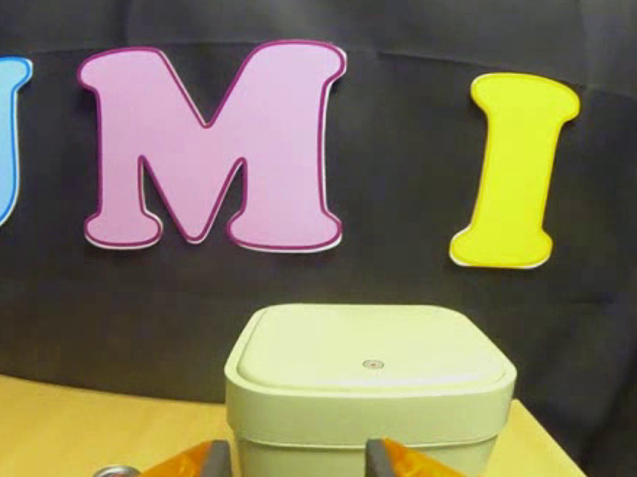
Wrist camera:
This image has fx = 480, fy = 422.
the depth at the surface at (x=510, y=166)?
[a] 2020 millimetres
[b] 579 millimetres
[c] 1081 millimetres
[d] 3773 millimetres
[b]
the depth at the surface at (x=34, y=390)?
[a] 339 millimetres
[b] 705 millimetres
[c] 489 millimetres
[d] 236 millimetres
[b]
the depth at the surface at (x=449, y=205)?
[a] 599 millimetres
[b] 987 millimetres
[a]
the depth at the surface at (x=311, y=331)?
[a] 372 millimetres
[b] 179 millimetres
[a]
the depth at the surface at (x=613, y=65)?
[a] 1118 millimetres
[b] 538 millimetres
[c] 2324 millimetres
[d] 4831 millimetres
[b]
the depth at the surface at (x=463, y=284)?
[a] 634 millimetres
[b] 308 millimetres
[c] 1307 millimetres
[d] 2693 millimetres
[a]
